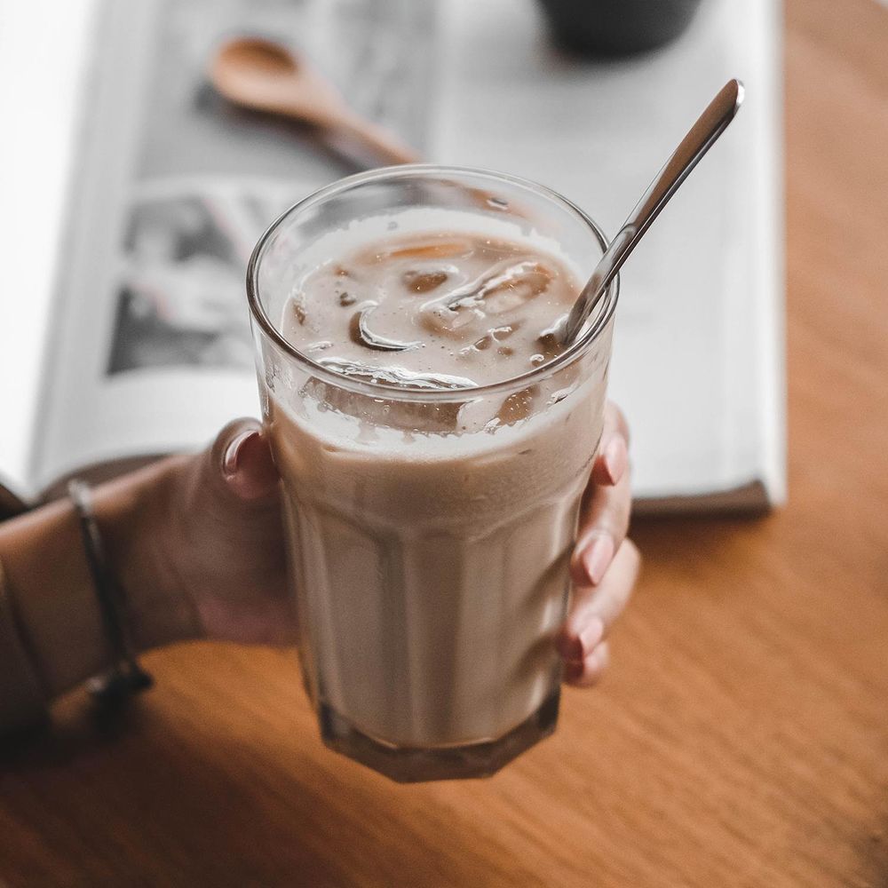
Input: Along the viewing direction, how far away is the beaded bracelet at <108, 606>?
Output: 476 millimeters.
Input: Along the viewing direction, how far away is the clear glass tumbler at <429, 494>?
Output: 379 millimeters.
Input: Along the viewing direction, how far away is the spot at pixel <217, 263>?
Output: 579 millimeters.
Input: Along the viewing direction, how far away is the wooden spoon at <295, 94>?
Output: 644 millimeters.
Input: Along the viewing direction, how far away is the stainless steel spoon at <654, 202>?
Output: 362 millimeters.
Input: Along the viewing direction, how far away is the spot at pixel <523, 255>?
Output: 411 millimeters.
